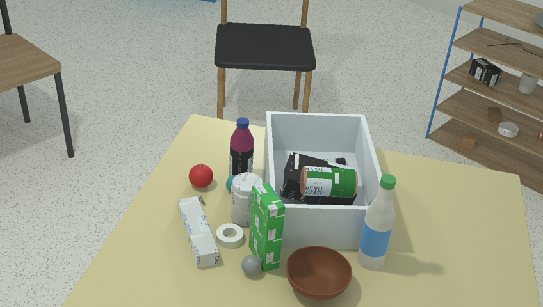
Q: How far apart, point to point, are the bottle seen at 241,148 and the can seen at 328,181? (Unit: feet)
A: 0.8ft.
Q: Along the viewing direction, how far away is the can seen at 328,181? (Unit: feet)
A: 4.3ft.
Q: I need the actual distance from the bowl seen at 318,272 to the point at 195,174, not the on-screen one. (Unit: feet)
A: 1.3ft.
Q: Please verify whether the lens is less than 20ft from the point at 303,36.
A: Yes.
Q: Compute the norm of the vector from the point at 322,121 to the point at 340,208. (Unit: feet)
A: 1.2ft.
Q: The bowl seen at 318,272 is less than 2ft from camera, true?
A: No.
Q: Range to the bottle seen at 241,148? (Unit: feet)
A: 4.7ft.
